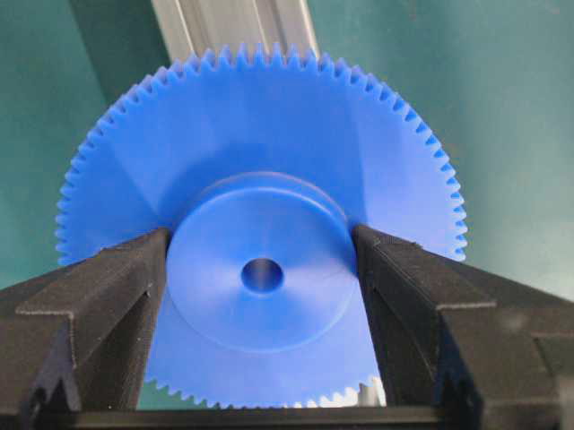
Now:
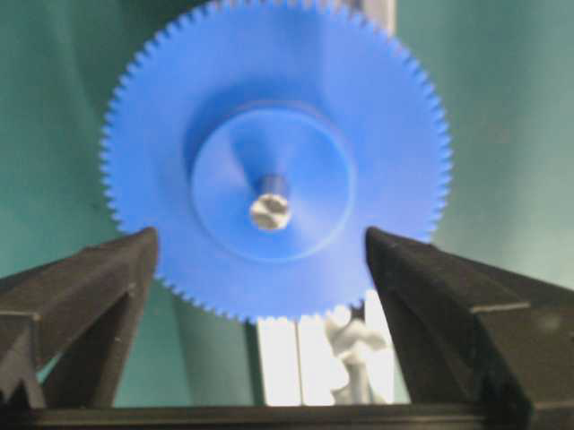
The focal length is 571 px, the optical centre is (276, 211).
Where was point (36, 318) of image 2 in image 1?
on the gripper
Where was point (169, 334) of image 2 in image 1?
hidden
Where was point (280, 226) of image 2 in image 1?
moved
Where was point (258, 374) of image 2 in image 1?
hidden
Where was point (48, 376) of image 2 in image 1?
on the gripper
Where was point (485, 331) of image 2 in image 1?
on the gripper
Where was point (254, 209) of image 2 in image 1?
moved
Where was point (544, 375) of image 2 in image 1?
on the gripper
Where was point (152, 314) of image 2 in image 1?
hidden
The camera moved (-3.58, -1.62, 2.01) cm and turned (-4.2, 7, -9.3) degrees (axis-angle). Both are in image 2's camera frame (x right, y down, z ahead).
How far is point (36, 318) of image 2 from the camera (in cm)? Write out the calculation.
Same point in image 1: it moves with the camera, so can't triangulate
Depth ≈ 9.4 cm
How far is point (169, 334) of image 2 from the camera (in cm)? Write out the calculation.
Same point in image 1: hidden, so can't triangulate
Depth ≈ 28.8 cm
